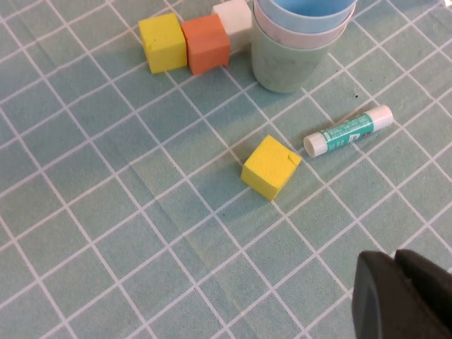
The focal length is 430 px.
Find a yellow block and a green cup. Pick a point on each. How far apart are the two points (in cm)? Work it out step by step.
Yellow block: at (272, 164), depth ~ 35.2 cm
Green cup: at (281, 67), depth ~ 36.6 cm
Offset across the image ~ 8.3 cm
Depth offset = 36.6 - 35.2 = 1.4 cm
Distance = sqrt(offset across the image**2 + depth offset**2) = sqrt(8.3**2 + 1.4**2) = 8.4 cm
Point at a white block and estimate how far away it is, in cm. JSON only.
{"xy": [234, 12], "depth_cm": 41.1}
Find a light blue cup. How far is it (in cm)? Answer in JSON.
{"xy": [308, 17], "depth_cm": 30.8}
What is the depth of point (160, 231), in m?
0.364
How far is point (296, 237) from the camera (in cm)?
36.9
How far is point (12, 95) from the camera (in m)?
0.400
